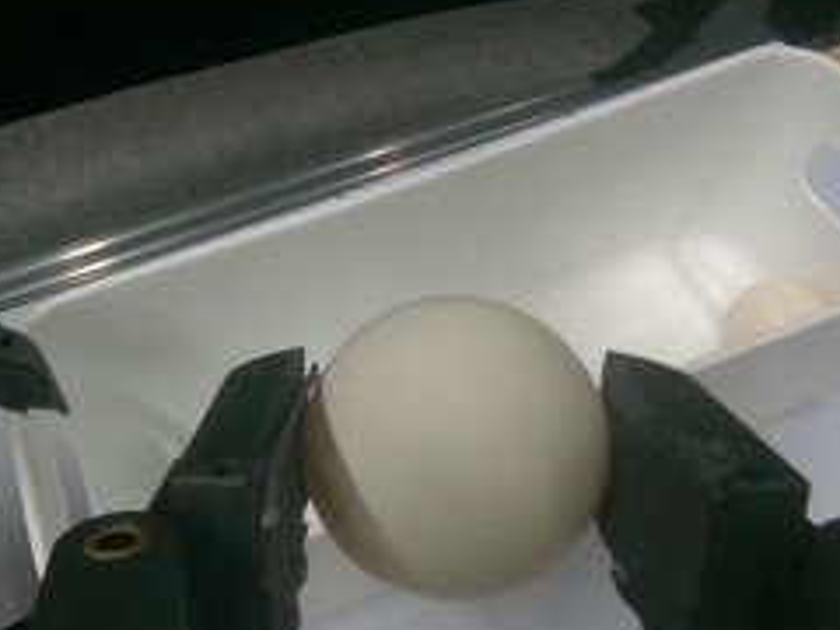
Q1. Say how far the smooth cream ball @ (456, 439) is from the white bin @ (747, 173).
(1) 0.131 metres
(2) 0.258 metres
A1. (2)

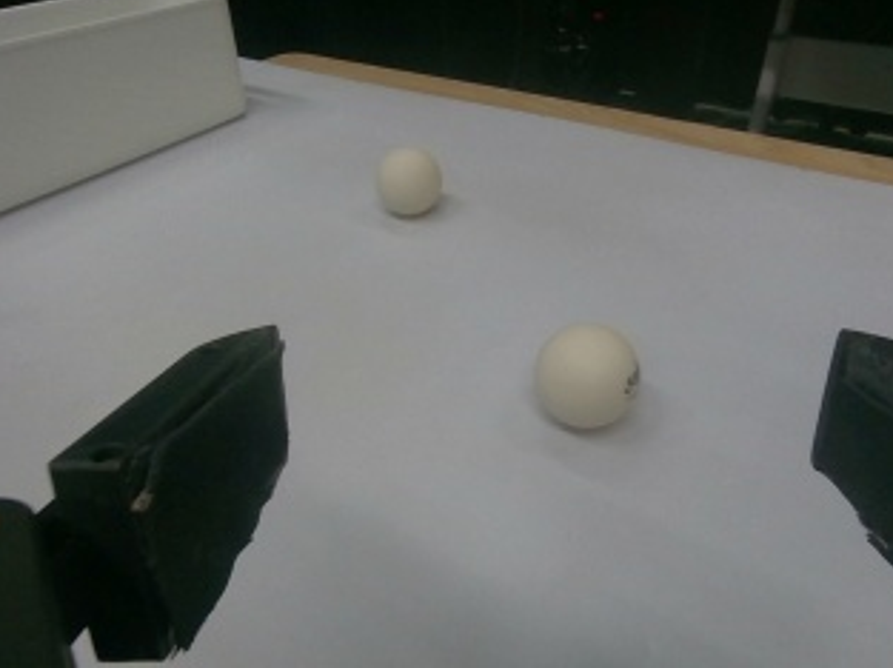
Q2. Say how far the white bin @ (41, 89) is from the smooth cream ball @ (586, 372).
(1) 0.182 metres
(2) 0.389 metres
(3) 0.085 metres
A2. (2)

